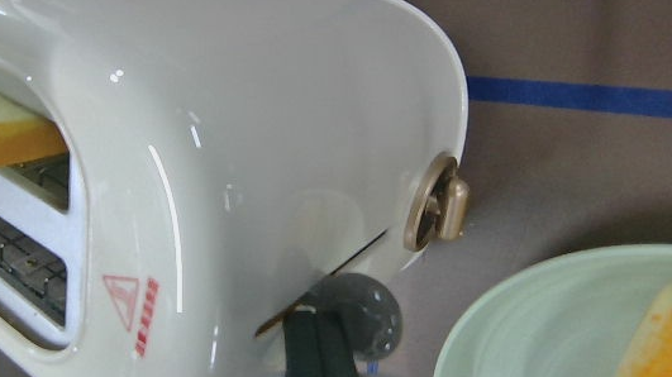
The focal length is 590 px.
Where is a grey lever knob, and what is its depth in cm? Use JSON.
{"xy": [370, 316], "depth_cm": 15.4}
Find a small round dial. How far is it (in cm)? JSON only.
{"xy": [438, 201], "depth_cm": 21.6}
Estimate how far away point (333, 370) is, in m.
0.126
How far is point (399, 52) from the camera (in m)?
0.202
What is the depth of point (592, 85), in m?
0.220
